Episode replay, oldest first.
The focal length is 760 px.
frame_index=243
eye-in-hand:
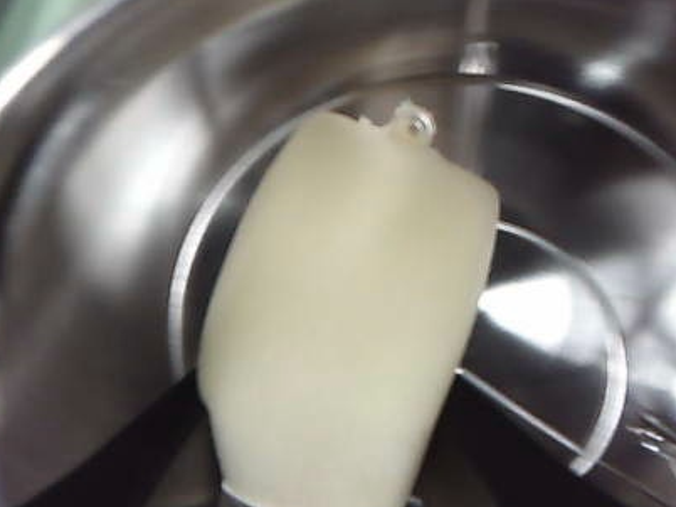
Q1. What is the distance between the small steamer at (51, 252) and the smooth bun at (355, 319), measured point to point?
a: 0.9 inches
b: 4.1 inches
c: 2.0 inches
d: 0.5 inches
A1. c

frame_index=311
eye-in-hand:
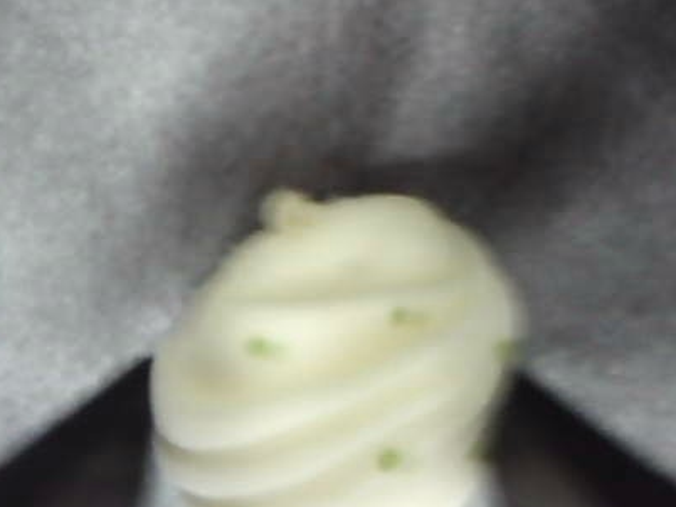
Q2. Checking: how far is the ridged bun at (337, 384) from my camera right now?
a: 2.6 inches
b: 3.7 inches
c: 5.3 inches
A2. b

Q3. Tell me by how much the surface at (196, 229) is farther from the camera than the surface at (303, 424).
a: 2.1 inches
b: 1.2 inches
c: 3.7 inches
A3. b

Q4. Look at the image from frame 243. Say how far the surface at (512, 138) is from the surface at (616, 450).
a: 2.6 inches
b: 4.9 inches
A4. a

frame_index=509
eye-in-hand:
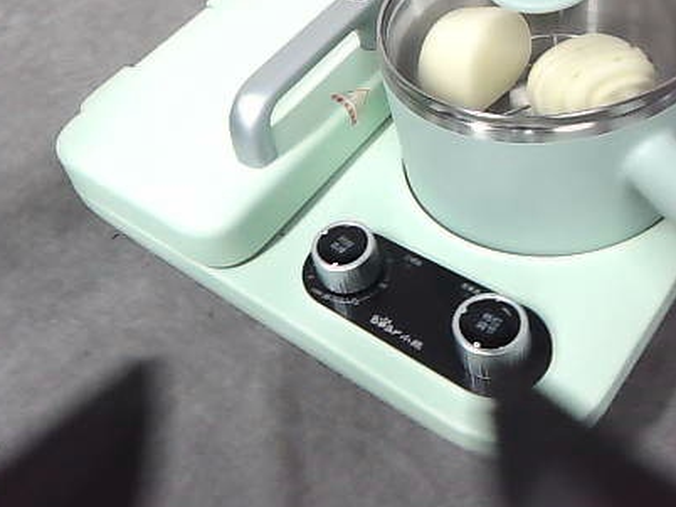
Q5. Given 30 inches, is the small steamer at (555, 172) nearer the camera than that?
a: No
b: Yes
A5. b

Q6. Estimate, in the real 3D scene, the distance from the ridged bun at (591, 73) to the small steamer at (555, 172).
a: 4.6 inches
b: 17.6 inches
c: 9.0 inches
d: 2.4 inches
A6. d

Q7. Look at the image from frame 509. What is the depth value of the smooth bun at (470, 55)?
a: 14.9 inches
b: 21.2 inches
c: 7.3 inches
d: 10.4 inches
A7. a

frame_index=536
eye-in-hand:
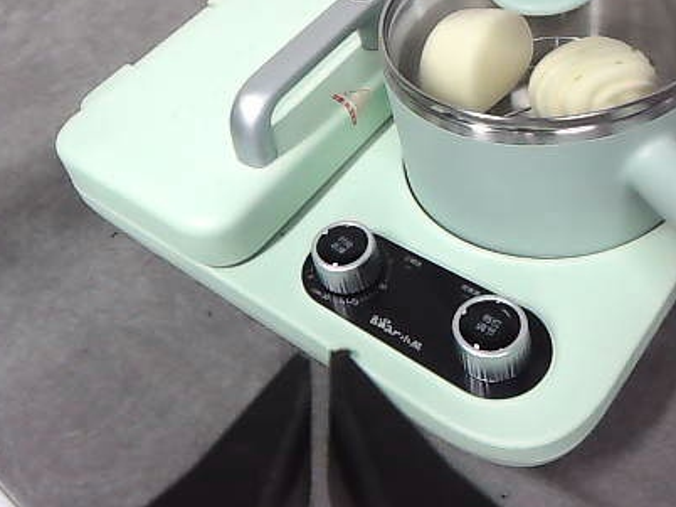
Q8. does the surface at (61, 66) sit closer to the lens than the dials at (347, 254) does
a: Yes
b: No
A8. b

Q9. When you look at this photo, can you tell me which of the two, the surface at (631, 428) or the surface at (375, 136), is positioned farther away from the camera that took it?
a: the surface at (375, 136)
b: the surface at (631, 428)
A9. a

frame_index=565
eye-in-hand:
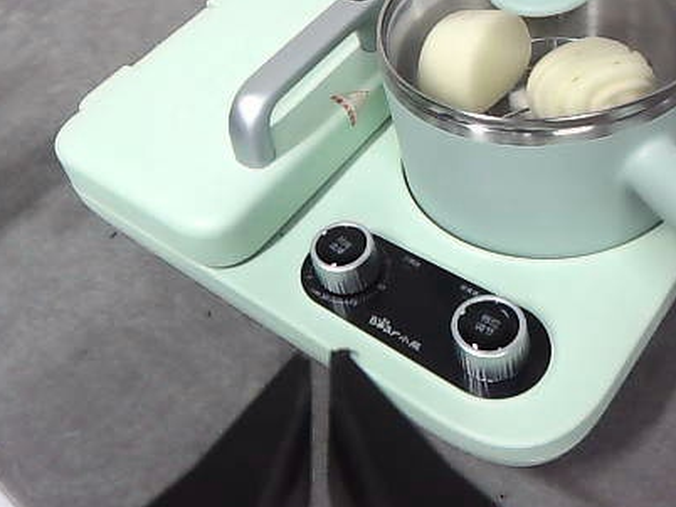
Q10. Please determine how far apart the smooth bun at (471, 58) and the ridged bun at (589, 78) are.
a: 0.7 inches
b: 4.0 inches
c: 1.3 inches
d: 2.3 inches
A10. d

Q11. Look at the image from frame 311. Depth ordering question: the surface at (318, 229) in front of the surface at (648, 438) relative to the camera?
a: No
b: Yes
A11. b

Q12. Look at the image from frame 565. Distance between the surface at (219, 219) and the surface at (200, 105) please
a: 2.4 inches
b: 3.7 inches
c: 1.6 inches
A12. b

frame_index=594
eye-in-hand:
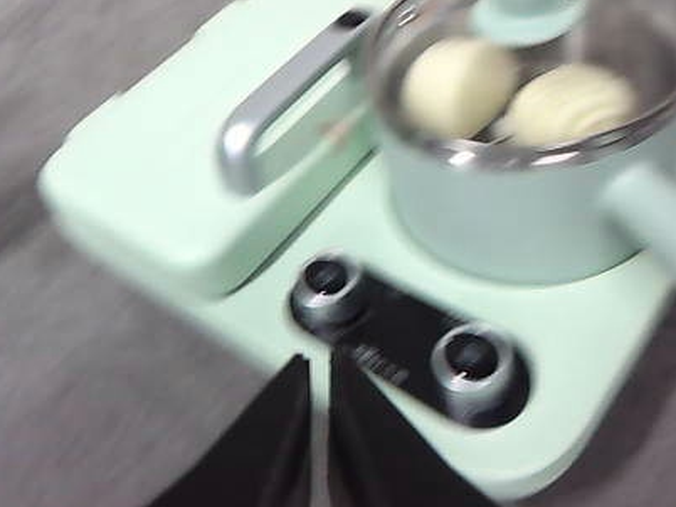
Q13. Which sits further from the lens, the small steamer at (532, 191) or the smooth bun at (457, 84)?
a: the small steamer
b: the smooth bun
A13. b

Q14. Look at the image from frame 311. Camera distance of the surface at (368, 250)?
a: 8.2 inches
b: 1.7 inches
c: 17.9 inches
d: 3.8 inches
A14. d

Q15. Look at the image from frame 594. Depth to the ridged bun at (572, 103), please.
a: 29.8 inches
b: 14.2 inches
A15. b

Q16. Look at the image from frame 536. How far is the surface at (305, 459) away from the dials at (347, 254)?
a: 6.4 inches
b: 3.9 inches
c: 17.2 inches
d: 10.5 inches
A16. d

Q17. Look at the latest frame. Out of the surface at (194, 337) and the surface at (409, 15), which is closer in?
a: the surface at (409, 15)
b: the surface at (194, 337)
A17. a

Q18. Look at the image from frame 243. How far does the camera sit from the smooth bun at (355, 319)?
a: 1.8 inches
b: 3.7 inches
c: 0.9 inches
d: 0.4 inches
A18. b

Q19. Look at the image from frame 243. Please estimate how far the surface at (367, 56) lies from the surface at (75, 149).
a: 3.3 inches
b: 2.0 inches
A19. b

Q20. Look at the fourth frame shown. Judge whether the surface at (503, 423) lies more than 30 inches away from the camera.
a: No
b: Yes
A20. a

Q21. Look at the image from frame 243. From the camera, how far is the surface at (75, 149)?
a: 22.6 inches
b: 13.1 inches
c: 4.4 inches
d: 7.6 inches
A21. c

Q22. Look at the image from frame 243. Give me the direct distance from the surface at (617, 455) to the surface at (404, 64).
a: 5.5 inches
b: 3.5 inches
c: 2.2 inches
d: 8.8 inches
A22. b

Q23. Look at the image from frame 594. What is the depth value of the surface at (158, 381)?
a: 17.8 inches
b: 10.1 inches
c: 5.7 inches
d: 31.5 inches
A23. a

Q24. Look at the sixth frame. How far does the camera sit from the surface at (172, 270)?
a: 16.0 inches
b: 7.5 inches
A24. a

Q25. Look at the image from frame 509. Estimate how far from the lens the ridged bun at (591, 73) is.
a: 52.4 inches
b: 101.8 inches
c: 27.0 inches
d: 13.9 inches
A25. d

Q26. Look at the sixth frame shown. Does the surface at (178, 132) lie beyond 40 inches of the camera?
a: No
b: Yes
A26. a

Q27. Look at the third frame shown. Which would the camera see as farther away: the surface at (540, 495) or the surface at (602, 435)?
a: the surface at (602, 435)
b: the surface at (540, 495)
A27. a

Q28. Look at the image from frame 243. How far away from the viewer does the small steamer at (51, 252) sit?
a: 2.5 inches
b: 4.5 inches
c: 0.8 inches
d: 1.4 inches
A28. b

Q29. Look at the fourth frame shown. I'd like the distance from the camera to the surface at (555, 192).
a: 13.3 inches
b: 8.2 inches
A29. a

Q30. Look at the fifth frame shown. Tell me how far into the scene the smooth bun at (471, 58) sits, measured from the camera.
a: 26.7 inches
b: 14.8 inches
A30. b

